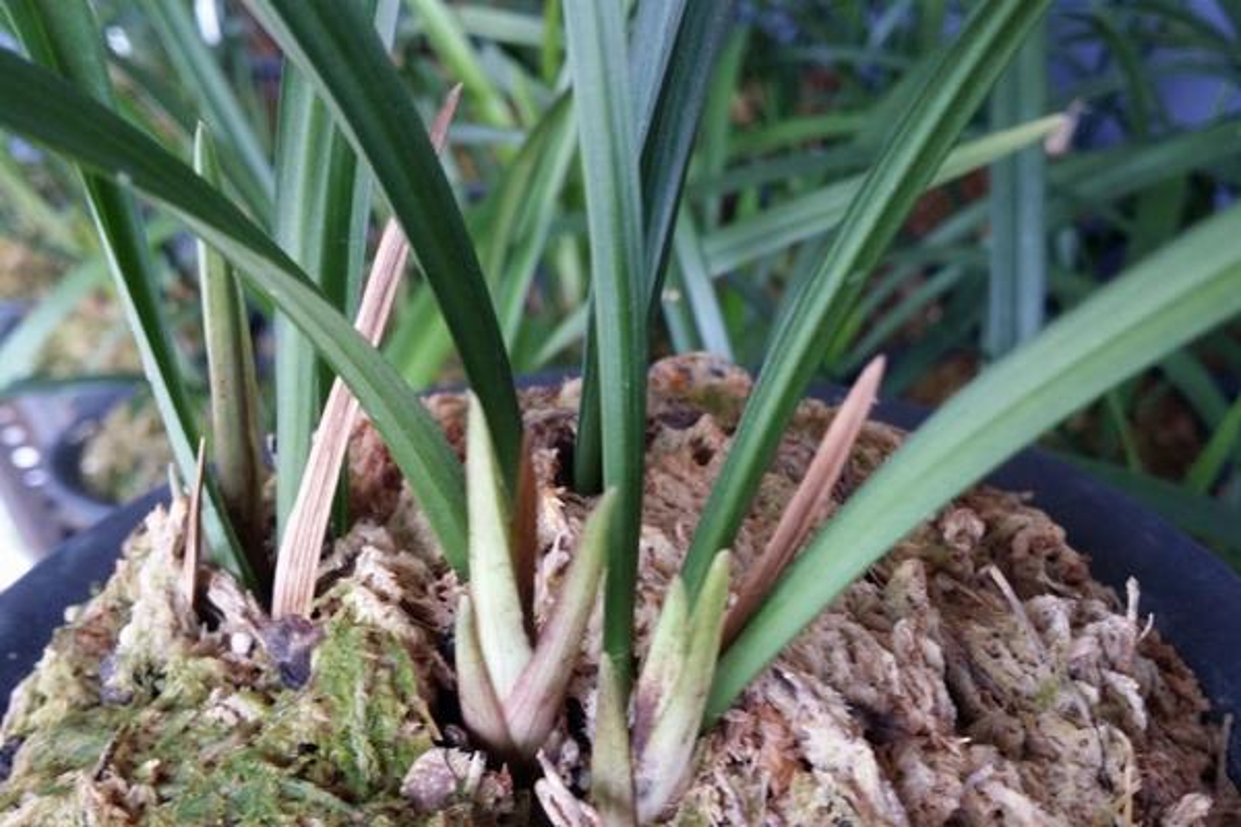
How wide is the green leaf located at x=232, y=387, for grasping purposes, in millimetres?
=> About 7 mm across.
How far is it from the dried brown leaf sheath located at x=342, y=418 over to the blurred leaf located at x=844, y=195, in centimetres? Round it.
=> Approximately 16 cm.
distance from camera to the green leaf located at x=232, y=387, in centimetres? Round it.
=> 28 cm from the camera.
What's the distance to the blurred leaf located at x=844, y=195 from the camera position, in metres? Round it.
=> 0.40 m or so.
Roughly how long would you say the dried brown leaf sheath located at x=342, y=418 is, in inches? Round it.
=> It comes to about 3 in.
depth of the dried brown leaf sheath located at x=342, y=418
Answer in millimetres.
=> The dried brown leaf sheath located at x=342, y=418 sits about 267 mm away.
